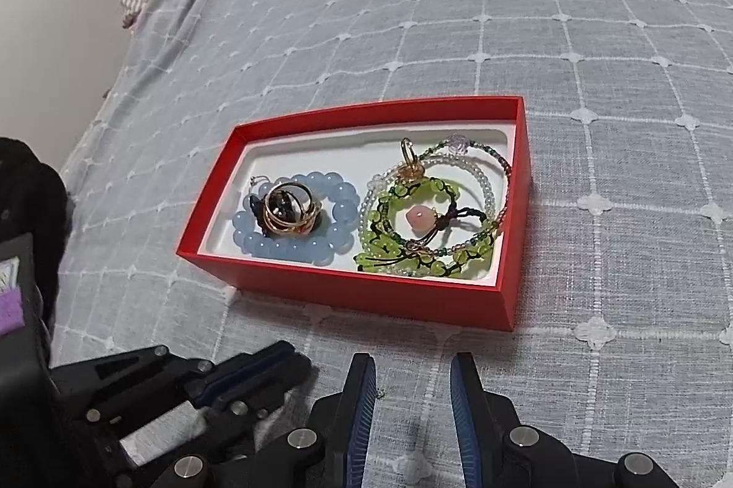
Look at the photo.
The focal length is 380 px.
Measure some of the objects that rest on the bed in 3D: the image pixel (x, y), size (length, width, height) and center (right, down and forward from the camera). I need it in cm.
- red box: [451, 301], [19.0, 10.1, 5.4], [-1.3, -1.7, 20.0] cm

